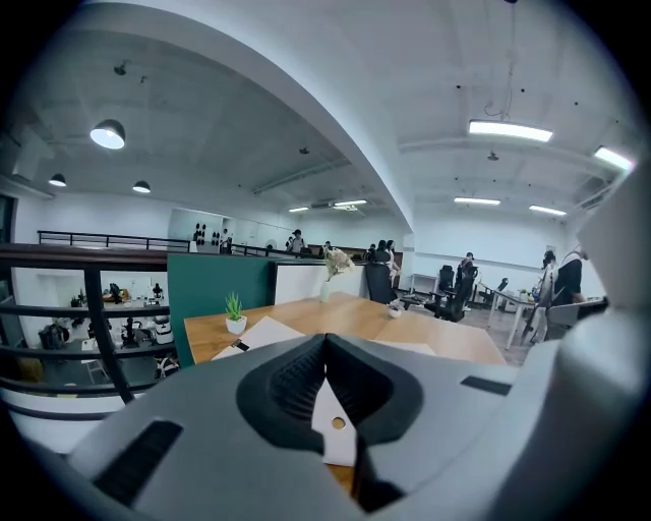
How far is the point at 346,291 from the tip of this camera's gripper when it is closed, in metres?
1.216

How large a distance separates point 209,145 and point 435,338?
17.451ft

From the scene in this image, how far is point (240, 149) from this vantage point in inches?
125.64

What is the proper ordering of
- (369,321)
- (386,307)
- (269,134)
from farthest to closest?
(269,134), (386,307), (369,321)

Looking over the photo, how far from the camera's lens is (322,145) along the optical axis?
2966 millimetres

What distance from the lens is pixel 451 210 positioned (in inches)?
155.43

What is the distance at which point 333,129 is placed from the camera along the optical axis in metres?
1.092

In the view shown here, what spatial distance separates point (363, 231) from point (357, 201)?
1097 millimetres

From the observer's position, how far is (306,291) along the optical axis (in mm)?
885

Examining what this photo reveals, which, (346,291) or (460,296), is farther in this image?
(460,296)

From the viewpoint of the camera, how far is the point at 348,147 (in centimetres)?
130.9

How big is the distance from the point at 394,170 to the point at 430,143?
1.018 m

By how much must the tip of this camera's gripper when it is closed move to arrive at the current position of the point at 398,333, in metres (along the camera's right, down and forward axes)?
(0.302, 0.257, 0.459)

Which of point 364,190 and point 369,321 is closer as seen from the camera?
point 369,321

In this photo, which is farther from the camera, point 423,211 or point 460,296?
point 423,211

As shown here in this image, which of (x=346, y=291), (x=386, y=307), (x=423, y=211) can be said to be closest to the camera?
(x=386, y=307)

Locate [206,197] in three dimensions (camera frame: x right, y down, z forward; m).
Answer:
(-4.197, -2.205, 4.496)

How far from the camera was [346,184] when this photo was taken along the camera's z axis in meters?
4.598

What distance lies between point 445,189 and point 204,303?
5276mm

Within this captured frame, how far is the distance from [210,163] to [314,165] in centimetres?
340.0

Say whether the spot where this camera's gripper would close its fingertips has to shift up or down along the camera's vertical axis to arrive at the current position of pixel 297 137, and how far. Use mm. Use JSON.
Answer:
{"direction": "up", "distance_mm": 2695}

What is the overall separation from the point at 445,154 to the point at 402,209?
1.570 m

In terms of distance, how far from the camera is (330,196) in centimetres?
556.5

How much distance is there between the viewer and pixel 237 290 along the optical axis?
24.23 inches

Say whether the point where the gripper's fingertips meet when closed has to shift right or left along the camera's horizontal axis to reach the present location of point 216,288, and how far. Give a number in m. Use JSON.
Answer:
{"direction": "left", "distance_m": 0.443}

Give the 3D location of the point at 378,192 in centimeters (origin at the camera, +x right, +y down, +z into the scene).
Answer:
(88.0, -107.0, 227.3)

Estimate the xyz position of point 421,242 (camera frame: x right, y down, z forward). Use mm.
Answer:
(3239, -552, 4580)
